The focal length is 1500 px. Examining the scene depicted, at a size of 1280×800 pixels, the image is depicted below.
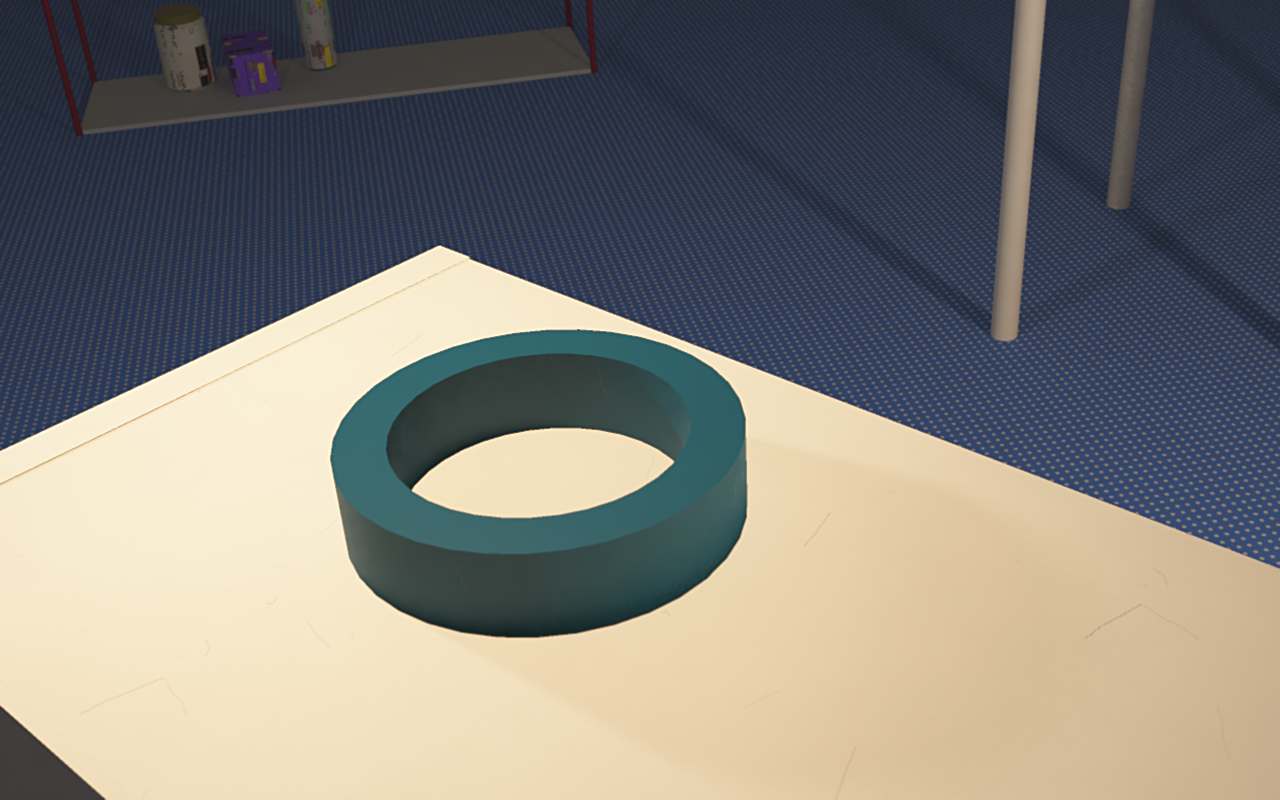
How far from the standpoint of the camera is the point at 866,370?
1.569 meters

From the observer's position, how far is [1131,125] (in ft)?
5.954

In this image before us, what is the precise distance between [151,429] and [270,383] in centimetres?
3.8

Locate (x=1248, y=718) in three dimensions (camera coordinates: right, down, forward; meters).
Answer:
(0.125, 0.066, 0.309)

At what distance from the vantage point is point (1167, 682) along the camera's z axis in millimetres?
320

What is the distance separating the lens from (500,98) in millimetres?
2343

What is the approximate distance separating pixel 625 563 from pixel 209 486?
13.1 centimetres

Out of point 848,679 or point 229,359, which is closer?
point 848,679

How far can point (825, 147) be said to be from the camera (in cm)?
209.8

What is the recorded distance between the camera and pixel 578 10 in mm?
2719

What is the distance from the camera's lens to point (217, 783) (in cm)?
30.9

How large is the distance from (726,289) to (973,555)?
1.394 m

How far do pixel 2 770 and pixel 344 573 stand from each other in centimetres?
9.3

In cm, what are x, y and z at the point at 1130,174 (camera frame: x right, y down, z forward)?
(60.4, -27.8, 185.0)

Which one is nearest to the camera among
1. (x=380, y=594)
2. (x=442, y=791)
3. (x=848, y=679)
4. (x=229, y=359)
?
(x=442, y=791)

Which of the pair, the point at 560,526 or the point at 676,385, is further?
the point at 676,385

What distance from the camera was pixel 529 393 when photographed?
414mm

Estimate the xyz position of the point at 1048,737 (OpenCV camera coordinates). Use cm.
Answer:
(8.4, 6.9, 30.8)

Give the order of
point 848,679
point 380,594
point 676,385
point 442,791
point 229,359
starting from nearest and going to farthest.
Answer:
point 442,791 → point 848,679 → point 380,594 → point 676,385 → point 229,359

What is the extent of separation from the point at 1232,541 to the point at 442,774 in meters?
1.124

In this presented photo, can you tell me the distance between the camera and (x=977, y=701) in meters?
0.318

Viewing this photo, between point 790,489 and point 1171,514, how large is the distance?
3.395ft

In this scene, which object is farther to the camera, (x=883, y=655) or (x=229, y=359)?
(x=229, y=359)
